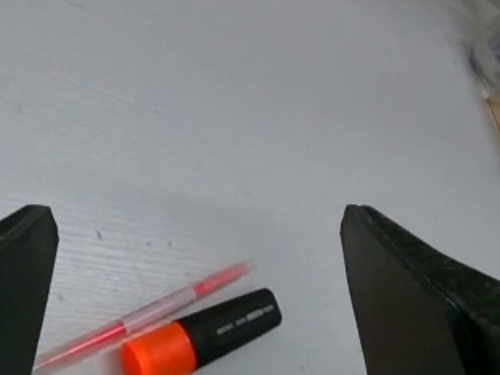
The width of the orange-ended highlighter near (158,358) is 2.5 centimetres.
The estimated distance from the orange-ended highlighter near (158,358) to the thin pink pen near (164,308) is 3.2 centimetres.
